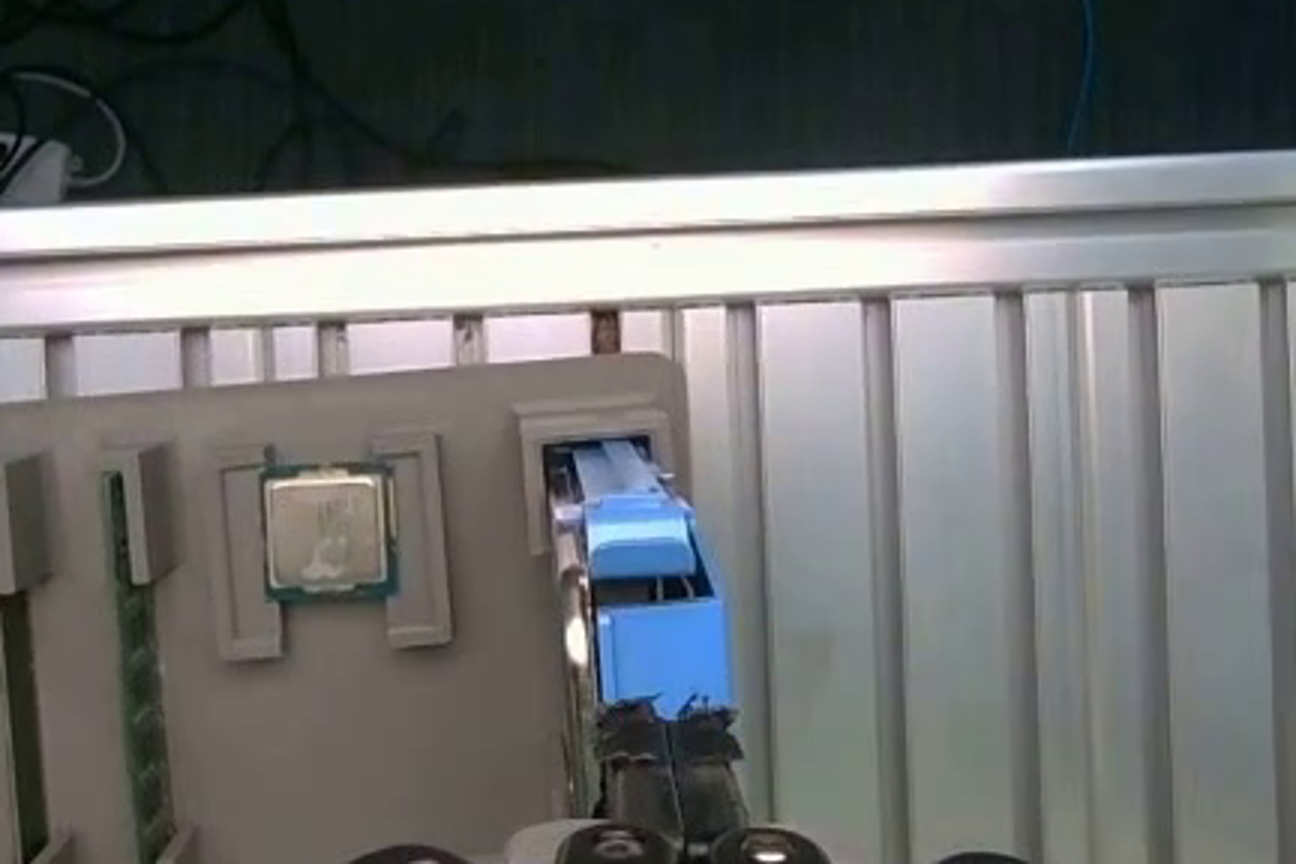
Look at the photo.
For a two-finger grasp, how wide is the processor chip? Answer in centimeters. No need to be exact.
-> 4 centimeters
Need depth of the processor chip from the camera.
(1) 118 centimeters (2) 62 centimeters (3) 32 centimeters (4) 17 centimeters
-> 3
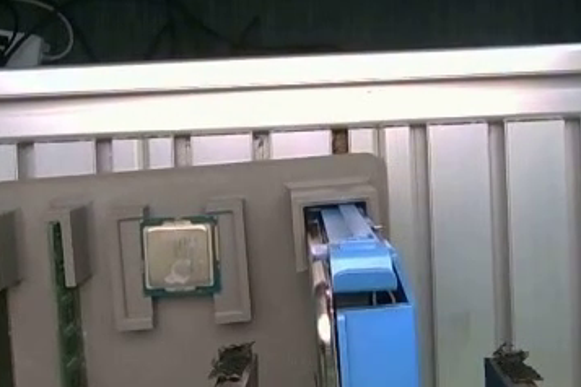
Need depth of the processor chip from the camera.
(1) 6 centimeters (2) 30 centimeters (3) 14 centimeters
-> 2
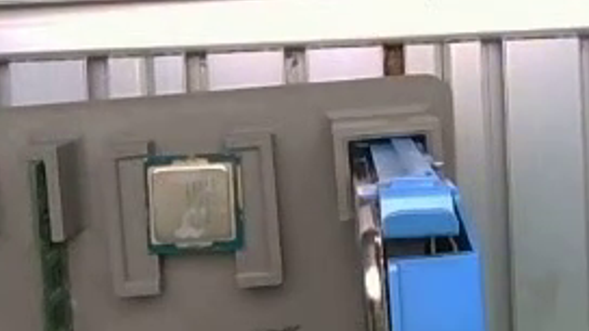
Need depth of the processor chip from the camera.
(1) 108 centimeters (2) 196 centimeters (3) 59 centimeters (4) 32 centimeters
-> 4
